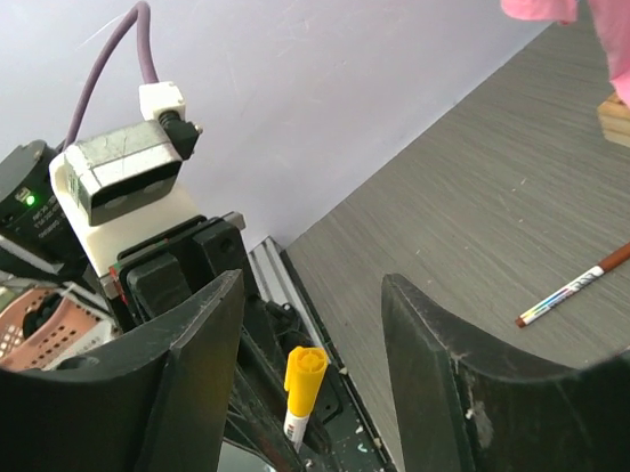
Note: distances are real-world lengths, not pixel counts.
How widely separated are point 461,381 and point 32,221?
0.248 meters

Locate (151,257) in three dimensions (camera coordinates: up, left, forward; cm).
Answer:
(-1.0, 7.5, 20.7)

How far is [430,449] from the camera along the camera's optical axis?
0.286ft

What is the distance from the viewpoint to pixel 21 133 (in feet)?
2.111

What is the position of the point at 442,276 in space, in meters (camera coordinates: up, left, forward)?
(-0.051, -0.161, 0.568)

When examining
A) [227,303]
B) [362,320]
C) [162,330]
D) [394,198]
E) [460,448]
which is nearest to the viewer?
[460,448]

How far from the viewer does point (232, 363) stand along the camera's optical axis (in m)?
0.130

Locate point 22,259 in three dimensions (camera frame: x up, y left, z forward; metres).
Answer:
(-0.013, 0.169, 0.258)

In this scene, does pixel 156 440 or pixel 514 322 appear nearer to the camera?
pixel 156 440

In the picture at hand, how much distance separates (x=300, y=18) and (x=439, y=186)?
0.336 meters

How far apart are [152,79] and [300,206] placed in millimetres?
627

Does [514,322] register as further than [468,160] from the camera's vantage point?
No

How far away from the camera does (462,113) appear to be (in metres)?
0.749

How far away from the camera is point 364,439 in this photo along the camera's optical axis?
494 mm

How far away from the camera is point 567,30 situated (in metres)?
0.722

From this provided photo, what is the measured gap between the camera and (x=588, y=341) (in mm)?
421

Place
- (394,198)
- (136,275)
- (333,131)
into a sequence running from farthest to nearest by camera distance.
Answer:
(333,131) > (394,198) > (136,275)

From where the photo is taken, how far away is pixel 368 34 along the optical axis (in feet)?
2.396

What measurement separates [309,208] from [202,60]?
1.065 ft

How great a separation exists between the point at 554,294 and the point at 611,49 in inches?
10.00

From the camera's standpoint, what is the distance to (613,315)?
1.381 feet

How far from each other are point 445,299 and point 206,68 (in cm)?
48.4

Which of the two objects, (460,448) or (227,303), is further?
(227,303)
